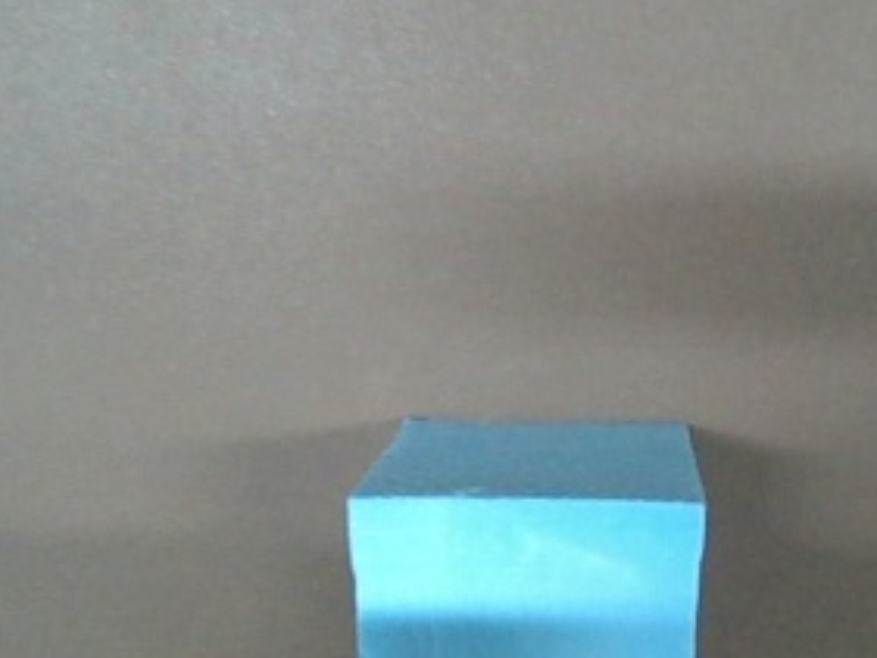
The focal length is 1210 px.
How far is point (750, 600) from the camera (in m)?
0.265
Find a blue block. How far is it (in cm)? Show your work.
Pixel: (522, 550)
Endpoints: (360, 624), (694, 631)
Span in pixels = √((694 - 360)² + (631 - 624)²) = 334 px
Physical span ≈ 5.6 cm
Depth = focal length × physical span / span in pixels = 1210 × 5.6 / 334 = 20.3 cm
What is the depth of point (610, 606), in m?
0.203
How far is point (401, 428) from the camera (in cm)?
25.6
